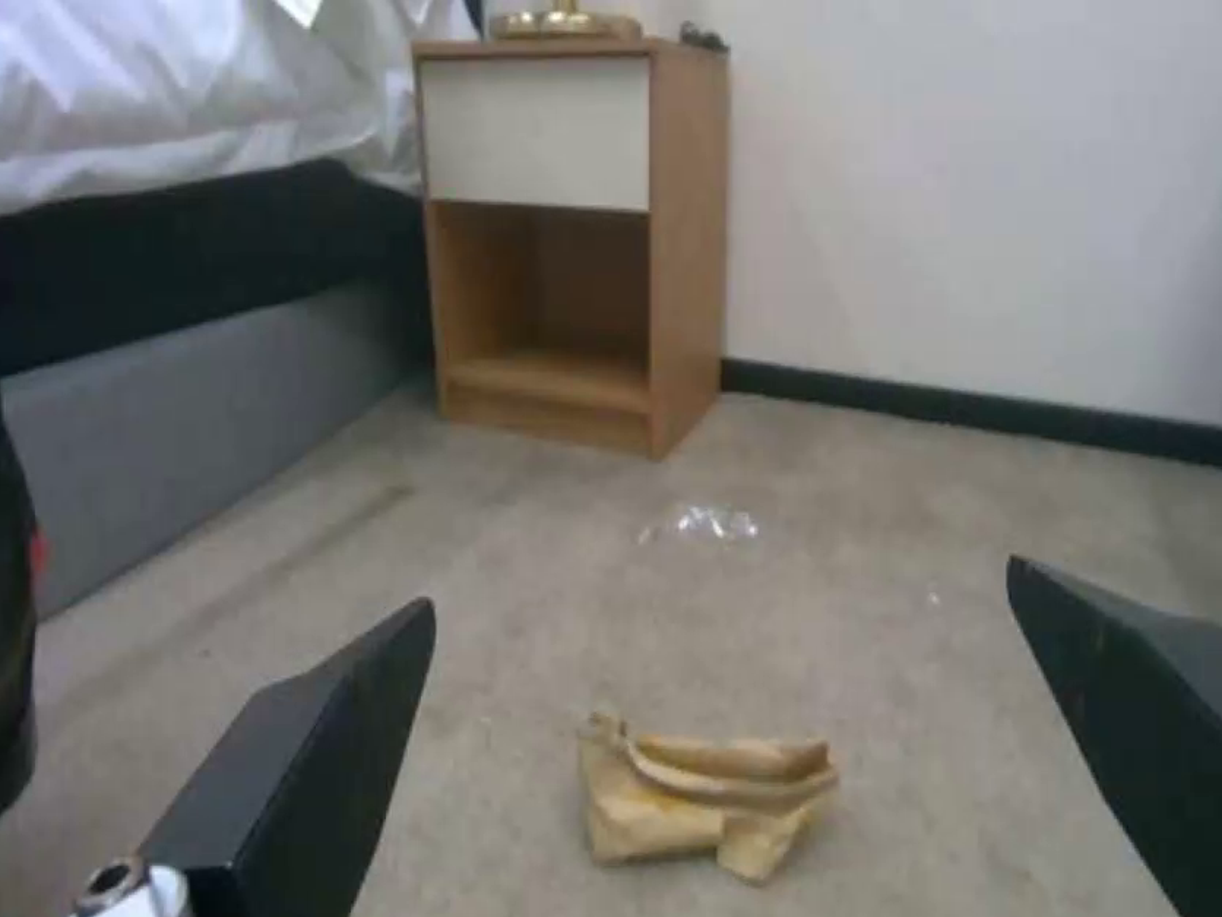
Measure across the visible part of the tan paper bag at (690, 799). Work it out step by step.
True span ≈ 16.6 cm
Edges: (585, 787), (816, 815)
Apparent span = √((816 − 585)² + (815 − 787)²) = 233 px
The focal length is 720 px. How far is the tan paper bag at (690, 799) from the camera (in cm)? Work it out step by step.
Distance = focal length × true span ÷ apparent span = 720 × 16.6 ÷ 233 = 51.3 cm
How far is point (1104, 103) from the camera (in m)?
1.036
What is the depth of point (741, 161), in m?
1.251
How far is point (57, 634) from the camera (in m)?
0.725
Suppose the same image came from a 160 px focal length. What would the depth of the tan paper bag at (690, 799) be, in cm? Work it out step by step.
Distance = focal length × true span ÷ apparent span = 160 × 16.6 ÷ 233 = 11.4 cm
